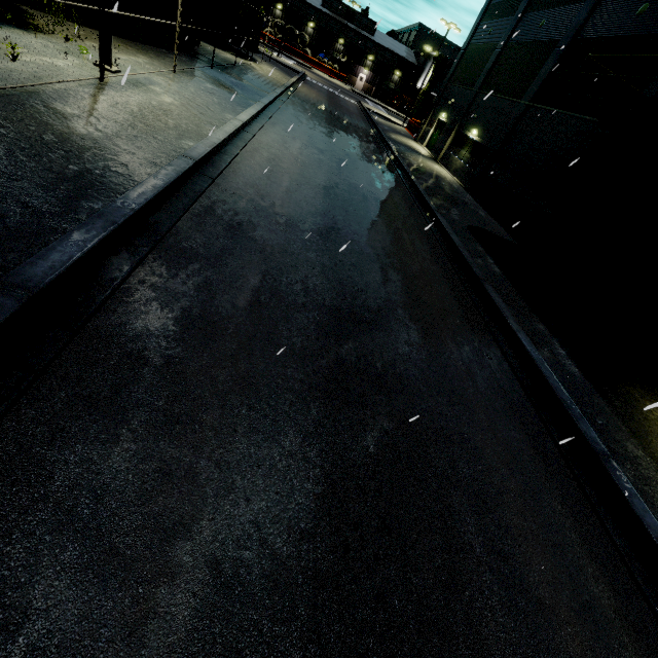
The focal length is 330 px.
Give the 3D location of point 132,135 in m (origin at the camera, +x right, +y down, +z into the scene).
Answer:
(-4.64, -4.57, 7.76)

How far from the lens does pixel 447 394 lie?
498cm

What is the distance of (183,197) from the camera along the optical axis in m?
6.00

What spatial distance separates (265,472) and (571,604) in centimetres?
333

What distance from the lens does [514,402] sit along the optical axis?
18.2 feet

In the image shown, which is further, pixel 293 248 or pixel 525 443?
pixel 293 248

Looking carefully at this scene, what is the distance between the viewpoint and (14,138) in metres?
5.44

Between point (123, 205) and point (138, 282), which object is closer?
point (138, 282)

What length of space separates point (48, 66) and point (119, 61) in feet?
12.4

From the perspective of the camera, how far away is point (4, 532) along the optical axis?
6.88 ft

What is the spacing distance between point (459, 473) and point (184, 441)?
310 cm

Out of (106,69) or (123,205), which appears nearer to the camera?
(123,205)

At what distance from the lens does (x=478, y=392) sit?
535 cm

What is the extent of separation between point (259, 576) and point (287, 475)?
0.80m

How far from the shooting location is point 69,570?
6.84ft

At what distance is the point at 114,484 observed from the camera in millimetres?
2506

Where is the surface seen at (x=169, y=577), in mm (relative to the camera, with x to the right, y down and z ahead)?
(-1092, 1697, 2248)

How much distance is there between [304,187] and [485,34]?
93.3ft

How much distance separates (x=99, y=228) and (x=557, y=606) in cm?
653

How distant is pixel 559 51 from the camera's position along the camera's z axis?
54.5 feet

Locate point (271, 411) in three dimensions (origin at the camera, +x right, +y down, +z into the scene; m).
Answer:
(-0.61, 0.89, 3.53)

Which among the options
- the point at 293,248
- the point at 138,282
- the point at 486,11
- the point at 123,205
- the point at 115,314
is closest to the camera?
the point at 115,314

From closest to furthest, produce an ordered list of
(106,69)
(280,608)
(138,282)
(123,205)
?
(280,608)
(138,282)
(123,205)
(106,69)
